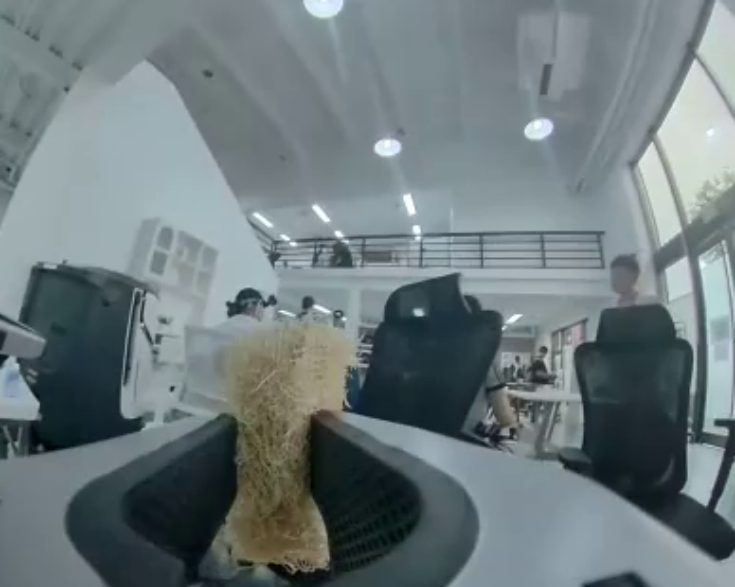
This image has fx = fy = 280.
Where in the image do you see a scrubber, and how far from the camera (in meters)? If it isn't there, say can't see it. (279, 434), 0.10 metres
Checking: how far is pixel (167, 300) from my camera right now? 2.46 metres or so.
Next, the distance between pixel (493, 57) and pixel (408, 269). Best guess: 4.15 metres.
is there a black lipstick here no
